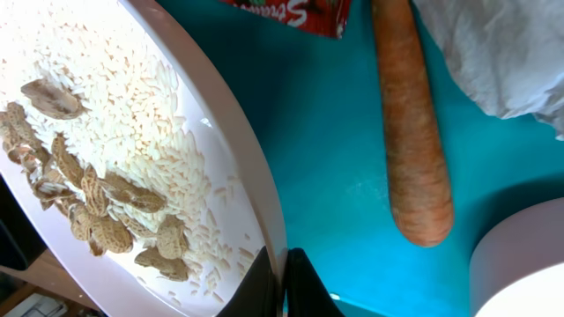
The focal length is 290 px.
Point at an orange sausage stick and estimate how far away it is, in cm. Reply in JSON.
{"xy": [414, 132], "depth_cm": 11.8}
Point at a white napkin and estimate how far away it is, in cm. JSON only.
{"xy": [502, 53], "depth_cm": 8.7}
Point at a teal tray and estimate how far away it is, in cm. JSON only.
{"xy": [335, 177], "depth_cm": 16.3}
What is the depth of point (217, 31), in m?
0.144
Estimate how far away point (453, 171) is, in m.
0.142
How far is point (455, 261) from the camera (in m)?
0.166
